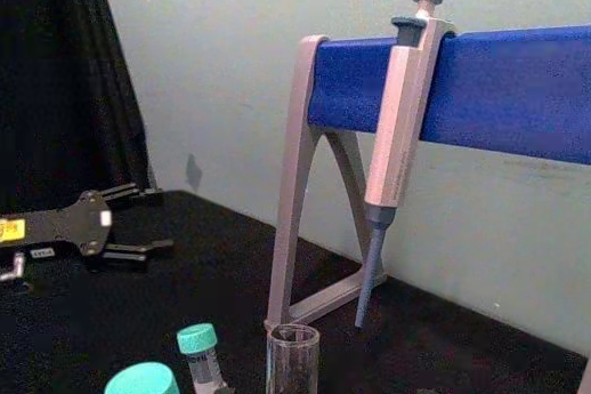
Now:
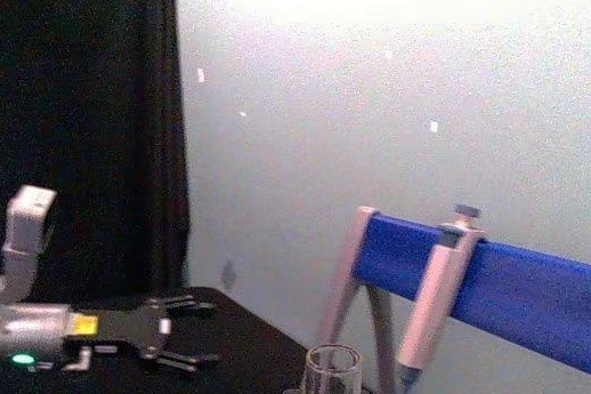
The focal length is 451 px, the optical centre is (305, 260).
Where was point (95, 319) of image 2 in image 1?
[21, 222]
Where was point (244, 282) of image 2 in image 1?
[209, 175]
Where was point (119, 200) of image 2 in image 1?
[57, 110]
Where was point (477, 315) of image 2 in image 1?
[455, 131]
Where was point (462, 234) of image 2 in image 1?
[423, 25]
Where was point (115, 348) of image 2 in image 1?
[52, 250]
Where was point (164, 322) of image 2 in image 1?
[104, 214]
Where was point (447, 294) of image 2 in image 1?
[414, 108]
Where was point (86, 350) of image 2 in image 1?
[18, 256]
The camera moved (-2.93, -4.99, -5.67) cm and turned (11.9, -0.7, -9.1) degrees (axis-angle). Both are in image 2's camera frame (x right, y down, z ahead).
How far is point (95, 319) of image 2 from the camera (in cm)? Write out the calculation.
In image 1: (21, 222)
Lens distortion: small
With the camera's turn undone = (21, 222) rotated by (-11.9, 0.7, 9.1) degrees = (32, 272)
Parallax in x = 32 - 95 = -63 px
Pixels from centre = 32 - 305 = -273 px
Depth = (focal length * move right - pixels from centre * move ahead) / parallax = (451 * (-2.93) - (-273) * (-5.67)) / (-63) = (-1321.43 - 1547.91) / (-63) = -2869.34 / (-63) = 45.5 cm
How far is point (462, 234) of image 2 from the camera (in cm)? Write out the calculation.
In image 1: (423, 25)
Lens distortion: small
With the camera's turn undone = (423, 25) rotated by (-11.9, 0.7, 9.1) degrees = (446, 153)
Parallax in y = 153 - 234 = -81 px
Pixels from centre = 153 - 260 = -107 px
Depth = (focal length * move down - pixels from centre * move ahead) / parallax = (451 * (-4.99) - (-107) * (-5.67)) / (-81) = (-2250.49 - 606.69) / (-81) = -2857.18 / (-81) = 35.3 cm
